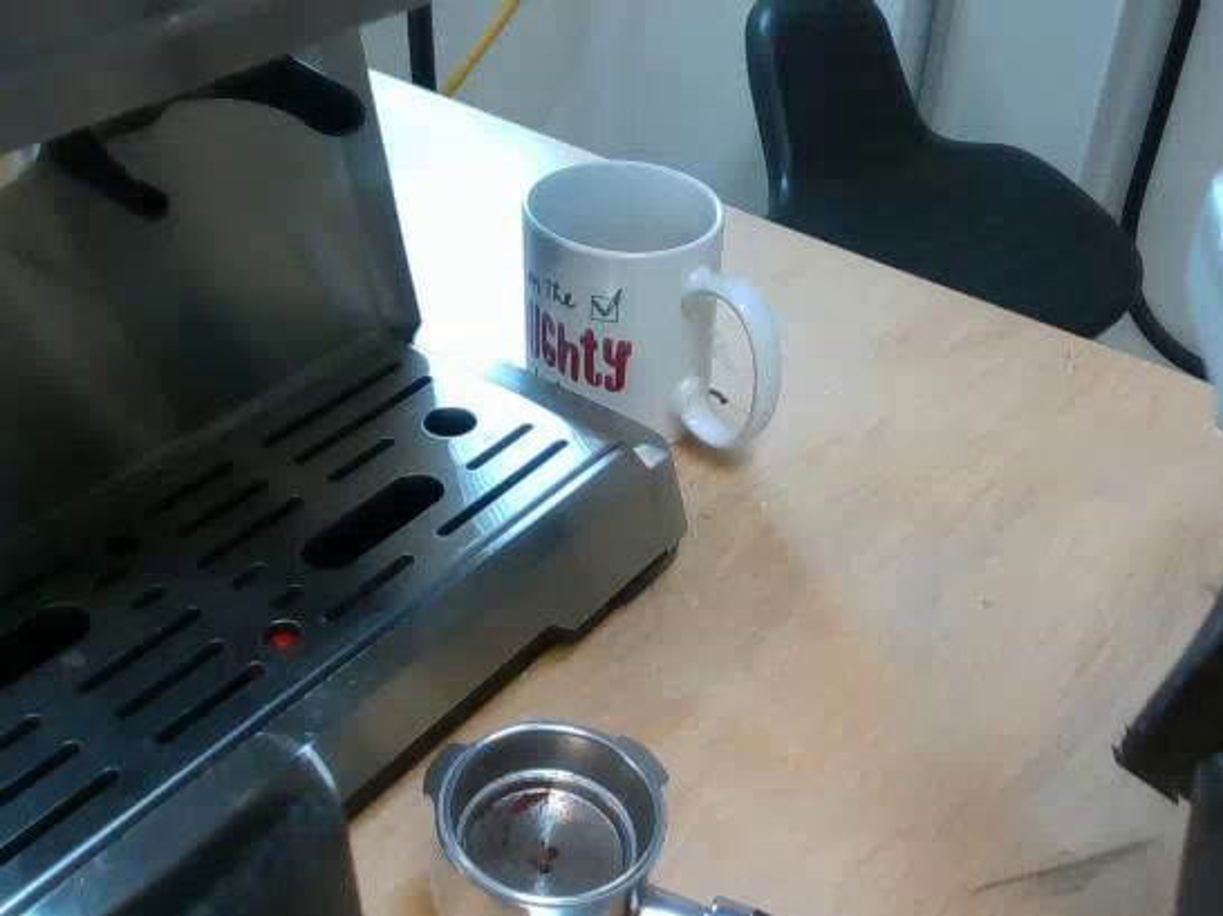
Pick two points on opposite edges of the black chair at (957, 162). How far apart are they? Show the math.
True span ≈ 34.2 cm
Edge pixels: (749, 83), (1117, 223)
Span in pixels = sqrt((1117 - 749)^2 + (223 - 83)^2) = 394 px
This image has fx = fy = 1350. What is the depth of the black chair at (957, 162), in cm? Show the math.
Depth = focal length * true span / span in pixels = 1350 * 34.2 / 394 = 117.2 cm
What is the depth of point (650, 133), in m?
1.55
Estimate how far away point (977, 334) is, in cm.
67.6
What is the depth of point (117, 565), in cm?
41.7
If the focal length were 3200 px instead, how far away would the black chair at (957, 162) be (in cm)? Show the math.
Depth = focal length * true span / span in pixels = 3200 * 34.2 / 394 = 277.8 cm
